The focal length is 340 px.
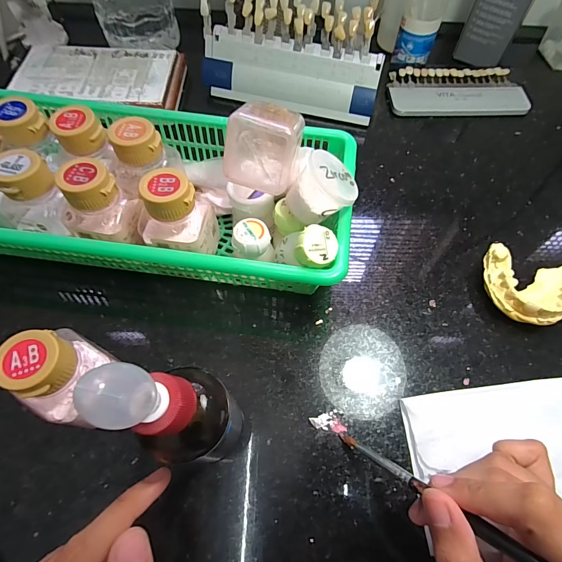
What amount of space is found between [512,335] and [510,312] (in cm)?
1.9

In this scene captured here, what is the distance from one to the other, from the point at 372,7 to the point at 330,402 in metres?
0.34

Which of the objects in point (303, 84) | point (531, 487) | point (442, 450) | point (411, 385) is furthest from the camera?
point (303, 84)

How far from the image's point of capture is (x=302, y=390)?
0.724 ft

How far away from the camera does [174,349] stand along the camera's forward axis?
236mm

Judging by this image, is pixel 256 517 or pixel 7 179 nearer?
pixel 256 517

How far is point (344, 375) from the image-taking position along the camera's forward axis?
22.5 cm

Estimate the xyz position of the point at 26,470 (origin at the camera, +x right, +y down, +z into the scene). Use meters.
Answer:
(-0.150, 0.112, 0.200)

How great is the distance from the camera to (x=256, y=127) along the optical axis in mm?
192

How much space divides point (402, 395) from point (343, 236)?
114mm

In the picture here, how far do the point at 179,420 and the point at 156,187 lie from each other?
13.9 cm

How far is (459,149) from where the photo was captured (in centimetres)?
33.1

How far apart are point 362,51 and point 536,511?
366 mm

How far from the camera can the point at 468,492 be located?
0.447 ft

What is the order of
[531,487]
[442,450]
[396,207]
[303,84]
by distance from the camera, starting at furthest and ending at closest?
[303,84] → [396,207] → [442,450] → [531,487]

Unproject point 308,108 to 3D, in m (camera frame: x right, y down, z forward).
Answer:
(0.029, -0.173, 0.351)

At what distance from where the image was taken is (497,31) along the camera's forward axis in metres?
0.39

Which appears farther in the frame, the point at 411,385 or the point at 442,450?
the point at 411,385

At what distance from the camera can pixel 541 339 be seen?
9.18 inches

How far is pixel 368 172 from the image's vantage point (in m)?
0.32

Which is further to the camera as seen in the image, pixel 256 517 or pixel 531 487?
pixel 256 517

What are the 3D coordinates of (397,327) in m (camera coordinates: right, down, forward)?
(0.086, 0.035, 0.241)

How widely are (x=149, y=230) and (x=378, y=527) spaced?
0.23m
